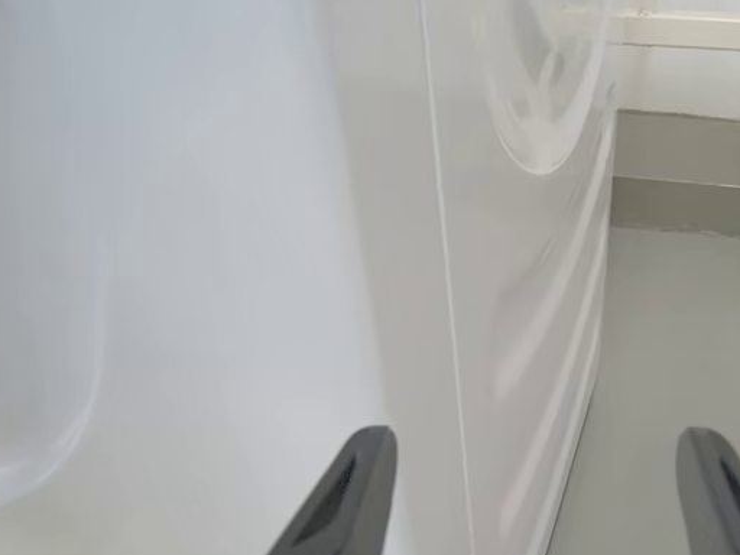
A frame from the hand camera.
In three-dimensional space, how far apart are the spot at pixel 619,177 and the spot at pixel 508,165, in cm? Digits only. 77.7
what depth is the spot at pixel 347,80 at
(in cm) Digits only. 16.1
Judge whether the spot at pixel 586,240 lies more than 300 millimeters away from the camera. yes
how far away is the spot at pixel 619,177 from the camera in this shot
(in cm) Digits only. 99.8
